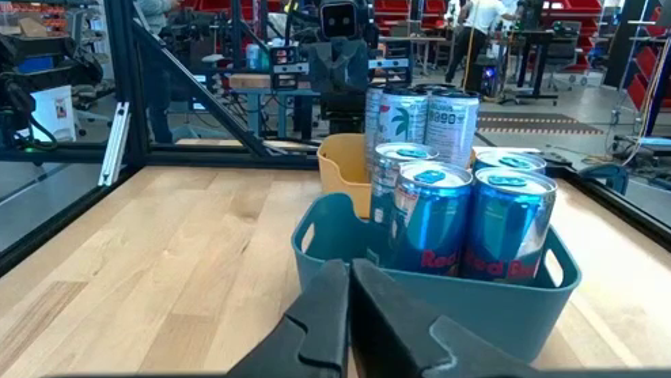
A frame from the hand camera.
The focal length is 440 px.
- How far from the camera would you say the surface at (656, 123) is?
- 4075 millimetres.
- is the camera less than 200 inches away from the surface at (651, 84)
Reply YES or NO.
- YES.
